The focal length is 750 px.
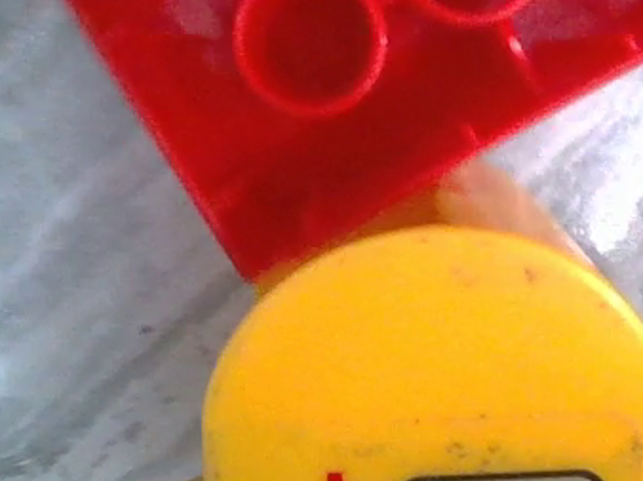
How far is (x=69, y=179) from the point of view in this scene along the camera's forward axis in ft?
0.298

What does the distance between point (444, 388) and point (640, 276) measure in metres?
0.047

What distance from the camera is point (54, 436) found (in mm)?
101

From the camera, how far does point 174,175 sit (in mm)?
91

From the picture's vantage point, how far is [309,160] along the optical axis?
0.069 m

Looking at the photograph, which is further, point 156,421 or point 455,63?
point 156,421

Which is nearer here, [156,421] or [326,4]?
[326,4]

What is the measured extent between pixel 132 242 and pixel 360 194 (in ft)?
0.123

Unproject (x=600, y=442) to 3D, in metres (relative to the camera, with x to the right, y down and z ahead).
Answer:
(0.024, 0.017, 0.061)

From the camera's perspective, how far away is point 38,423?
100 millimetres

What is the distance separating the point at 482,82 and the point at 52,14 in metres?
0.049

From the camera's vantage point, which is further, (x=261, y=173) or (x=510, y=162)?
(x=510, y=162)

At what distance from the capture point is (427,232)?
5.7 cm

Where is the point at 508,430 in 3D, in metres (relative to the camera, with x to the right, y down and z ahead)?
(0.016, 0.016, 0.061)

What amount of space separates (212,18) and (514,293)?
0.129 ft

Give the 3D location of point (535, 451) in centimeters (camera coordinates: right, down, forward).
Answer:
(1.8, 1.8, 6.1)

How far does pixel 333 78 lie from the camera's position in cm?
7.0

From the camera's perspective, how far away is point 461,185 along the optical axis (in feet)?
0.235

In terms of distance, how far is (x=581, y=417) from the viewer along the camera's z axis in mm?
60
